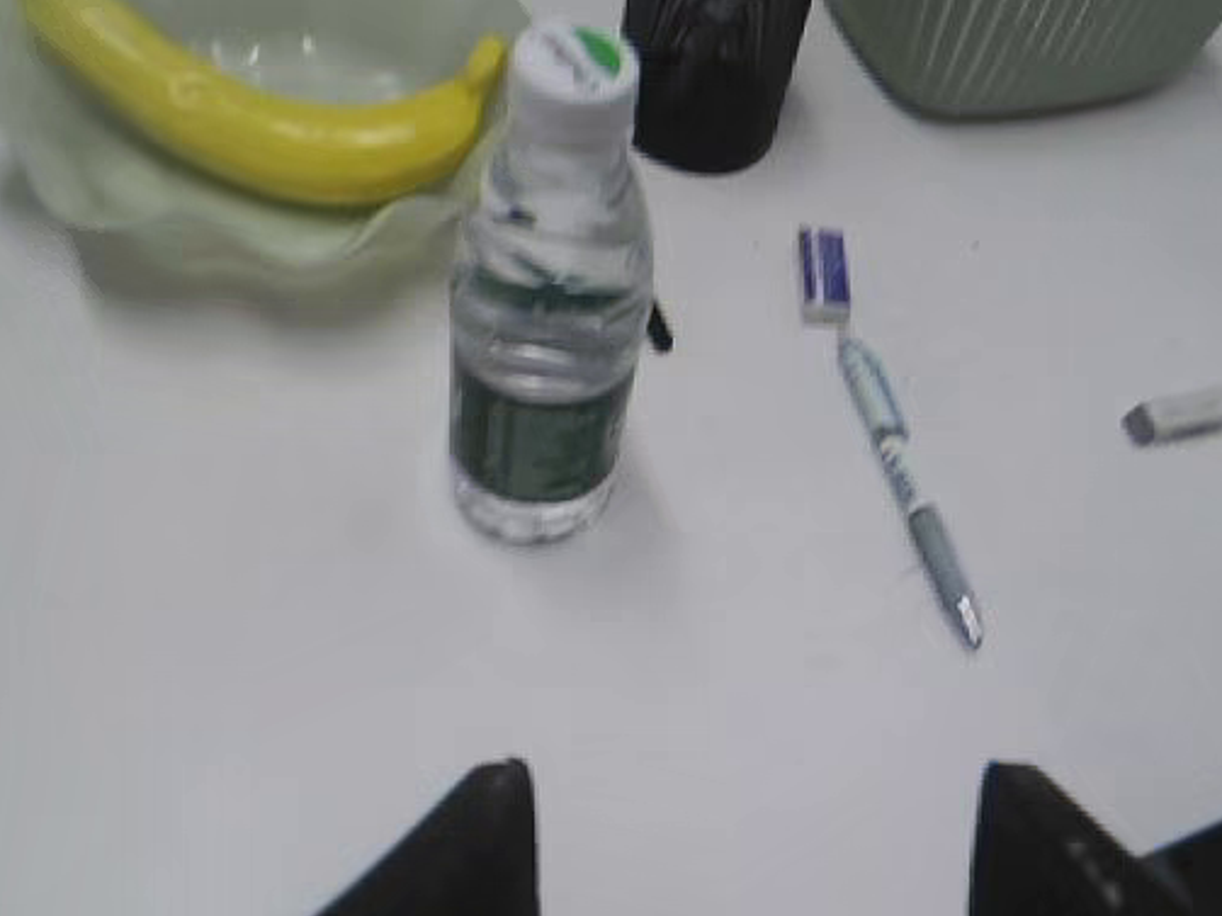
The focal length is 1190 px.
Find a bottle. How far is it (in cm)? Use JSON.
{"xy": [550, 280], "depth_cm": 31.1}
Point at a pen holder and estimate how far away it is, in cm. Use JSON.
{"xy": [717, 47], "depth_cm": 49.2}
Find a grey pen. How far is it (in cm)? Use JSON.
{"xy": [858, 363], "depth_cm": 48.3}
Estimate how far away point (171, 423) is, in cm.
41.1
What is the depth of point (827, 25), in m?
0.63
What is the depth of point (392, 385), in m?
0.44
